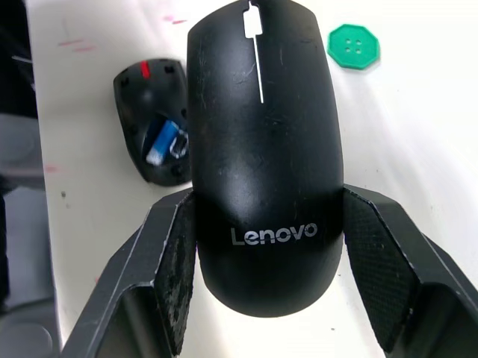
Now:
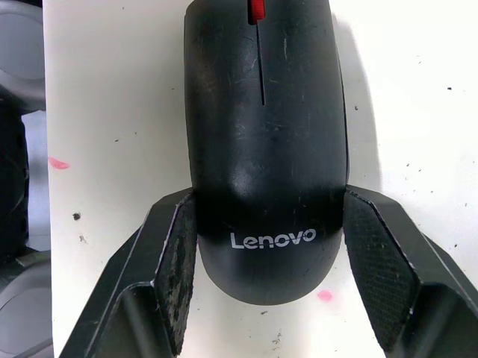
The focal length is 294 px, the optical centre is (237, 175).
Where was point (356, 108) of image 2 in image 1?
hidden
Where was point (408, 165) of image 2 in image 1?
hidden
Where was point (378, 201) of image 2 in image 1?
on the gripper
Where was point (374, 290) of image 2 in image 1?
on the gripper
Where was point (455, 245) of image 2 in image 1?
hidden
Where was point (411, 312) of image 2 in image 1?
on the gripper
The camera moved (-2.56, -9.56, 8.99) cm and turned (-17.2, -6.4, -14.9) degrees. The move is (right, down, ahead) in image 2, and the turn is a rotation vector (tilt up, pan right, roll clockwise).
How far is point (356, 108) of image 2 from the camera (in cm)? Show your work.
Same point in image 1: hidden, so can't triangulate
Depth ≈ 12.4 cm
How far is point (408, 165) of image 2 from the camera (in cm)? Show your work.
Same point in image 1: hidden, so can't triangulate
Depth ≈ 12.4 cm
